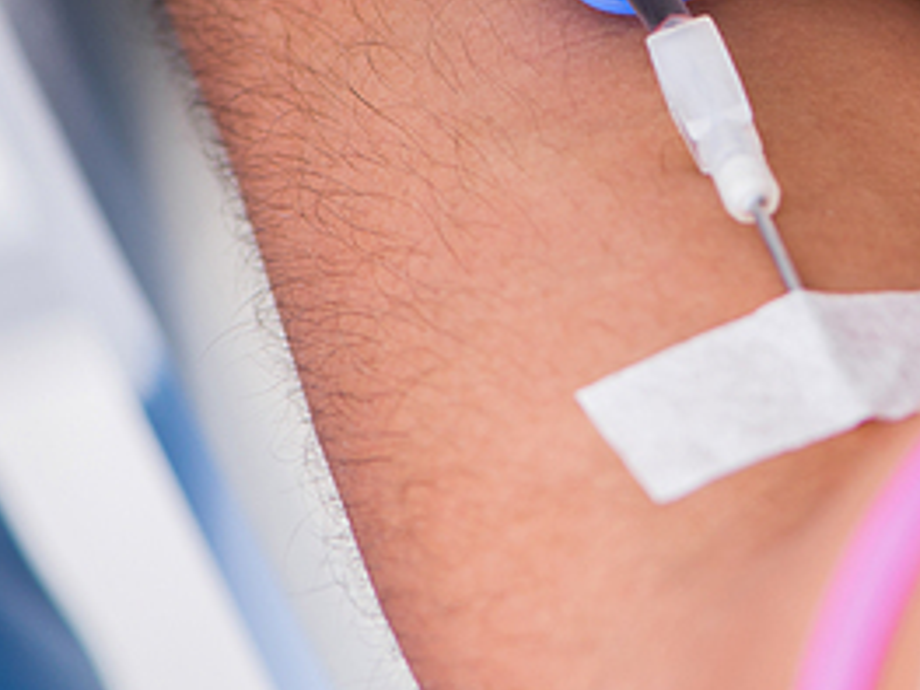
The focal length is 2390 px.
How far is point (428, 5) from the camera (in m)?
0.37
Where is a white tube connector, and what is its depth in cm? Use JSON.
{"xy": [715, 113], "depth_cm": 32.5}
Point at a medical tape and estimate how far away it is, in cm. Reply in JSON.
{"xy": [799, 376], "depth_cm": 30.2}
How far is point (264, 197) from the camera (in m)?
0.36
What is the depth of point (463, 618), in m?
0.32
